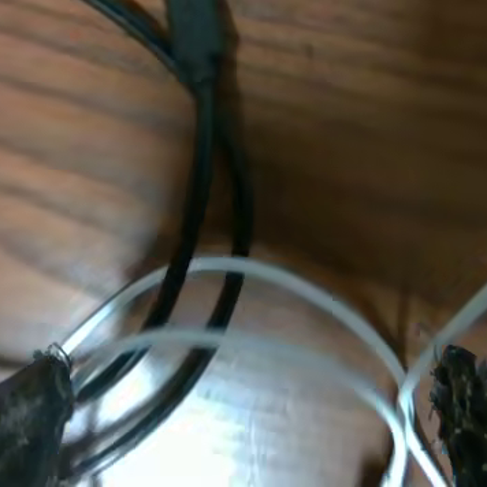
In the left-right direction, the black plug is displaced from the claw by 0.011 m to the left.
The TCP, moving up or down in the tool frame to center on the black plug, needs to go 0.072 m up.
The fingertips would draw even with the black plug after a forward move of 0.054 m.
